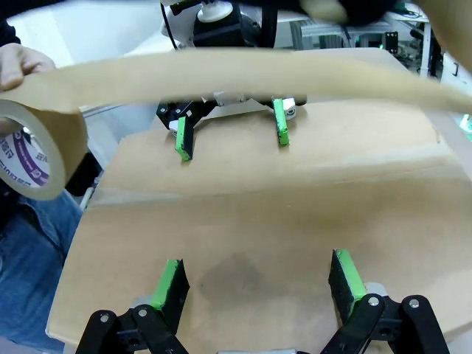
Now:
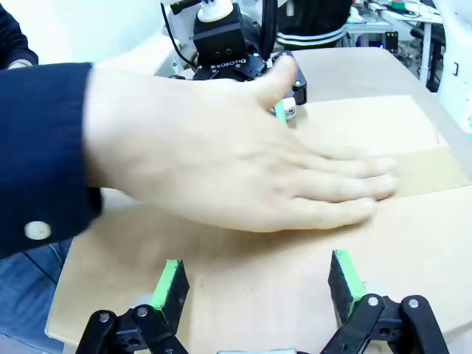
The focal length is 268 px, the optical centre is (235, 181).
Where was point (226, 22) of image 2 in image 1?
[225, 23]
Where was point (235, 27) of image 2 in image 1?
[235, 28]
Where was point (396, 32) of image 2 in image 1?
[396, 33]
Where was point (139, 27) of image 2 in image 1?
[139, 27]
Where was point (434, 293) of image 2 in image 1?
[435, 294]
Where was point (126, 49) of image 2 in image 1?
[126, 50]
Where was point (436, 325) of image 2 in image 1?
on the gripper
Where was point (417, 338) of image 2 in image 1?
on the gripper
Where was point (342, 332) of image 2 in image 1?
on the gripper
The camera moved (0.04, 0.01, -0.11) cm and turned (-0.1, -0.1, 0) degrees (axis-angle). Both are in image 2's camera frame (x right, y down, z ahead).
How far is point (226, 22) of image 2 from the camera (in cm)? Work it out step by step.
In image 1: (225, 23)
Lens distortion: too large to triangulate
Depth by eye ≈ 23.6 cm
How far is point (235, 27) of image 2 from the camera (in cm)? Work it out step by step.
In image 1: (235, 28)
Lens distortion: too large to triangulate
Depth by eye ≈ 23.2 cm
